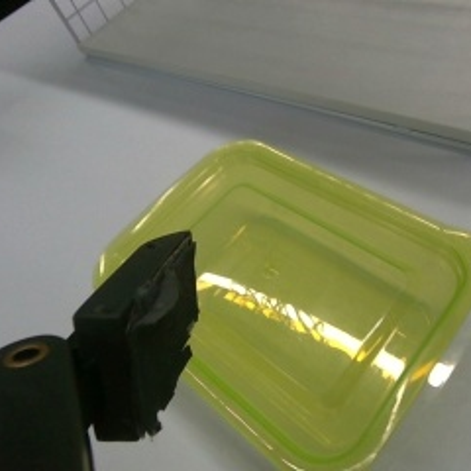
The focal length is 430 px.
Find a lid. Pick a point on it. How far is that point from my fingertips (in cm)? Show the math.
Where the fingertips would meet: at (336, 267), depth ≈ 11.2 cm
Lid: at (366, 256), depth ≈ 18.0 cm
Ahead = object depth - fingertip depth = 18.0 - 11.2 = 6.8 cm
Right of the fingertips ≈ 1.8 cm
Down from the fingertips ≈ 0.0 cm
Distance = √(ahead² + right² + down²) = √(6.8² + 1.8² + 0.0²) = 7.0 cm
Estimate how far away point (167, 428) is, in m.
0.20
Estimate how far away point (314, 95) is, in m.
0.30
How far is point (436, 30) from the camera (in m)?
0.31
